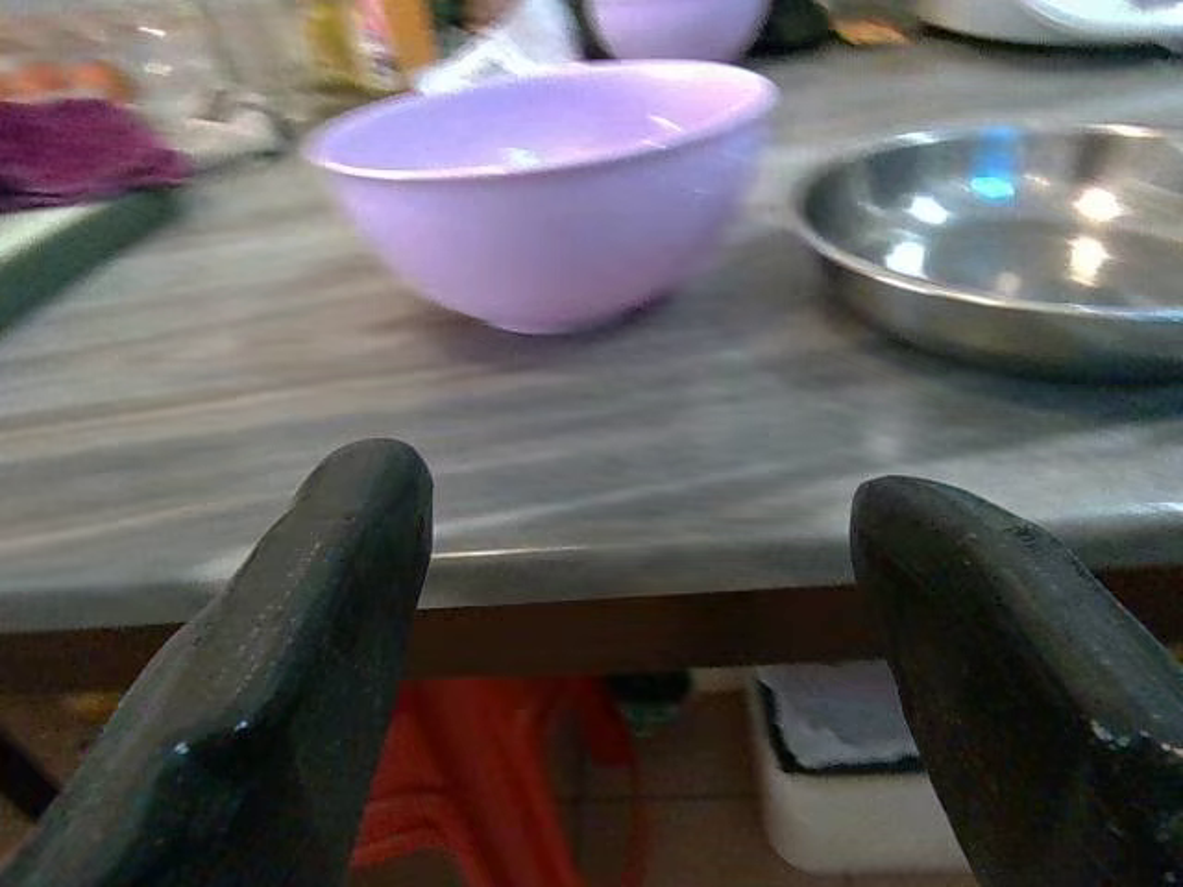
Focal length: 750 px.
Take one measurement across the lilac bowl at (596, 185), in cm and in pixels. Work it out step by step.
Actual size ≈ 11.9 cm
Opposite edges: (370, 243), (764, 143)
Size in the image = √((764 − 370)² + (243 − 143)²) = 406 px
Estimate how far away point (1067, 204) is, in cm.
25.2
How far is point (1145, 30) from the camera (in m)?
0.442
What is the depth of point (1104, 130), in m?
0.255
